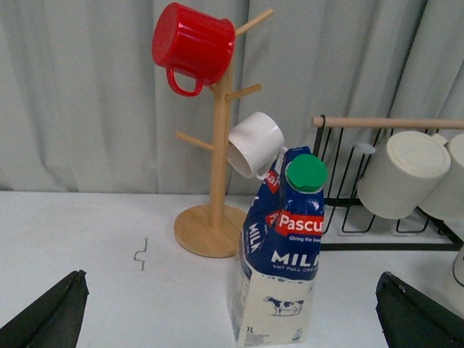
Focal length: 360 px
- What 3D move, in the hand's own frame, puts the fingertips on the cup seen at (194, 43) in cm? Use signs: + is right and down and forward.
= -0.7, -2.8, 31.1
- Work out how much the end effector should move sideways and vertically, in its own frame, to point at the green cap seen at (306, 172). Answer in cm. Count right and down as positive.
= 8.0, 5.1
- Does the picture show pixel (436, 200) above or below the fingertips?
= above
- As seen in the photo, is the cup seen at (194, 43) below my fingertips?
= no
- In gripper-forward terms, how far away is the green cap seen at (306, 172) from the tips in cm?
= 17.4
